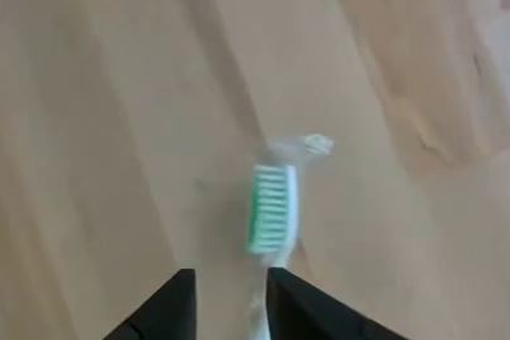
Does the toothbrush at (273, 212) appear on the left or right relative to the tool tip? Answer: right
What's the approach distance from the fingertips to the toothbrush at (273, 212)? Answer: 1.7 in
